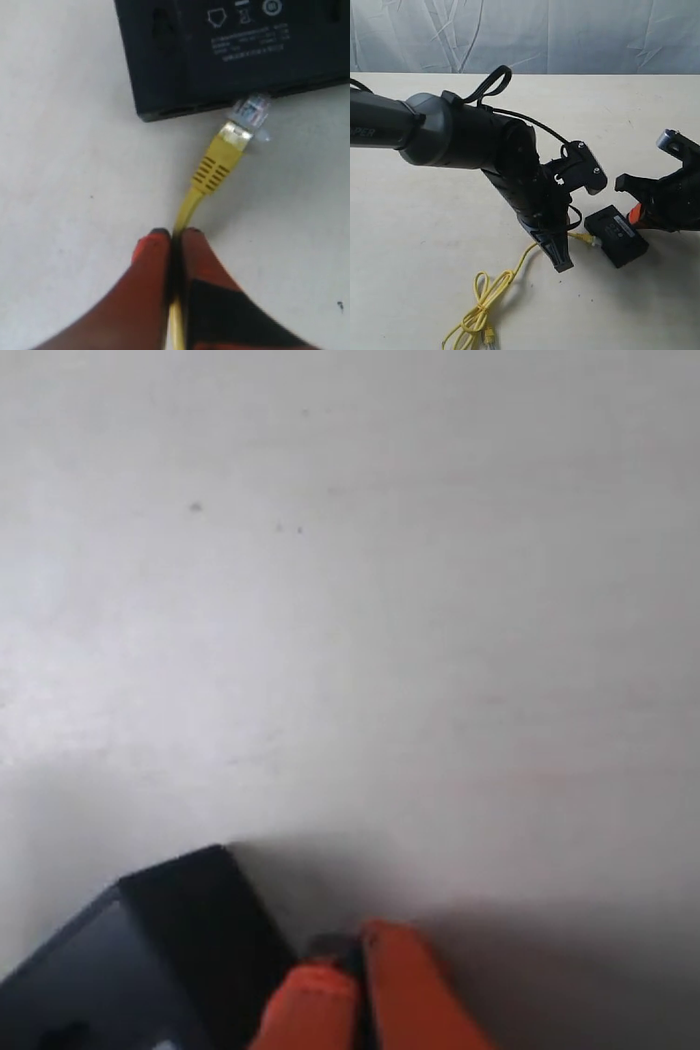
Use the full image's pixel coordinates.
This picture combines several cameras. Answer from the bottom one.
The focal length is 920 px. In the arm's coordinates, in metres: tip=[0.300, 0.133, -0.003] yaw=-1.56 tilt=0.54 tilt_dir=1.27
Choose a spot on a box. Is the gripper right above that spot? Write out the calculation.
Box: pixel (108, 1023)
Where the gripper would land: (419, 971)
Error right in the picture: about -0.029 m
Error up in the picture: about -0.002 m
Picture right, in the arm's axes = (cos(yaw), sin(yaw)) = (cos(-1.56), sin(-1.56)) = (0.011, -1.000)
Picture up, in the arm's axes = (-sin(yaw), cos(yaw)) = (1.000, 0.011)
Move = error right * picture right + error up * picture up = -0.029 * (0.011, -1.000) + (-0.002) * (1.000, 0.011) = (-0.002, 0.029) m
New position = tip + move = (0.300, 0.133) + (-0.002, 0.029) = (0.298, 0.162) m
Length of the move = sqrt((-0.002)^2 + 0.029^2) = 0.029 m
Lined up (within 0.02 m)? 0.029 >= 0.02, so no
